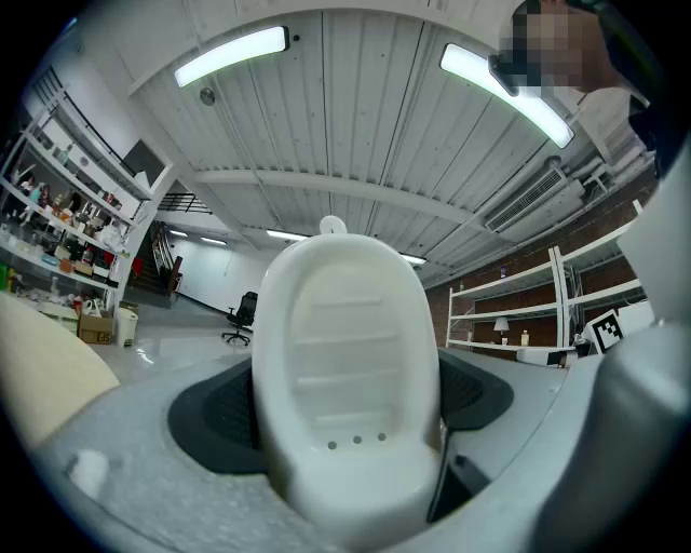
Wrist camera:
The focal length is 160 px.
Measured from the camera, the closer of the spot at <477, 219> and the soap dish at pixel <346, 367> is the soap dish at pixel <346, 367>.
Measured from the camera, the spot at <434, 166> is one hundred fifty-two centimetres away.
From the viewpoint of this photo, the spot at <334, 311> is eight centimetres away.
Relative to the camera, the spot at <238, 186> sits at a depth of two hundred thirty-nine centimetres.
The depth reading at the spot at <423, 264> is three hundred eighty-nine centimetres.
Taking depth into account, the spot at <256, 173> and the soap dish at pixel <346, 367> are two hundred seventy-three centimetres apart.
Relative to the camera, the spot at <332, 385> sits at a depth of seven centimetres.
